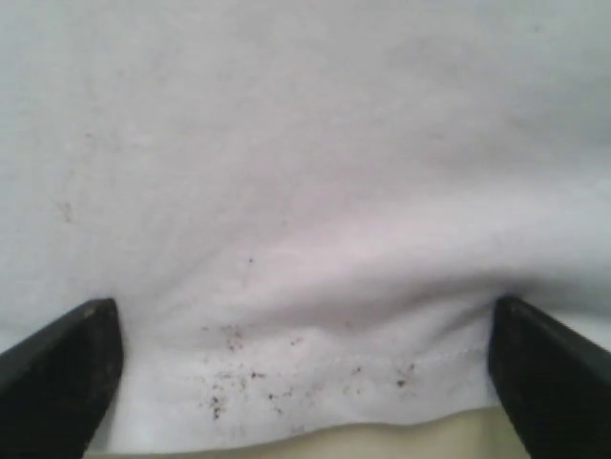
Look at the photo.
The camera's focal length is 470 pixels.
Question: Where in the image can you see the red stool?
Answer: This photo doesn't show any red stool.

Question: What's the depth to the speckled hem located at (305, 374)? A rough figure will do.
Answer: The z-distance from the camera to the speckled hem located at (305, 374) is 5 inches.

